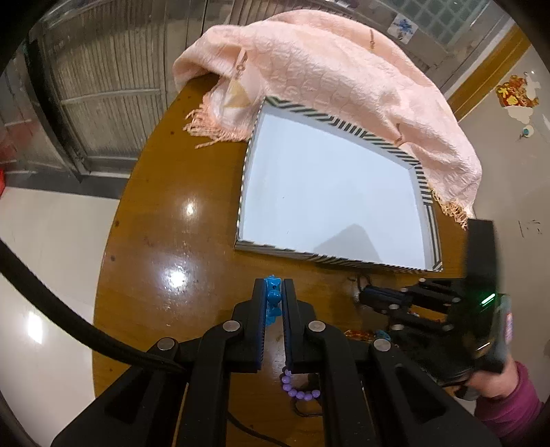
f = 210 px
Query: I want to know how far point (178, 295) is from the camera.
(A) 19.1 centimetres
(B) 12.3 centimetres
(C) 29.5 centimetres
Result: (A) 19.1 centimetres
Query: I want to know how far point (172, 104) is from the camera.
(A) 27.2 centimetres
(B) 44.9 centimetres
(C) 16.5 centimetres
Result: (A) 27.2 centimetres
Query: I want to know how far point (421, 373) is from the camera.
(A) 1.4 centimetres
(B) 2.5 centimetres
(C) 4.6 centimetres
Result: (C) 4.6 centimetres
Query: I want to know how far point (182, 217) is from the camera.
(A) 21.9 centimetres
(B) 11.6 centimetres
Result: (A) 21.9 centimetres
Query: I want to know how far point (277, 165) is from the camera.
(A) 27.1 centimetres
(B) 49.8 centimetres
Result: (A) 27.1 centimetres
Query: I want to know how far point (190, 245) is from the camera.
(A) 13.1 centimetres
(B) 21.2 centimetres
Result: (B) 21.2 centimetres
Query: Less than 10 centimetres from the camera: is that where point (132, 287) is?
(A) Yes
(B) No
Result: (B) No
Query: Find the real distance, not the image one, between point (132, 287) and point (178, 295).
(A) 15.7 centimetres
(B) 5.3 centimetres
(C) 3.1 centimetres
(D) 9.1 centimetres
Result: (B) 5.3 centimetres
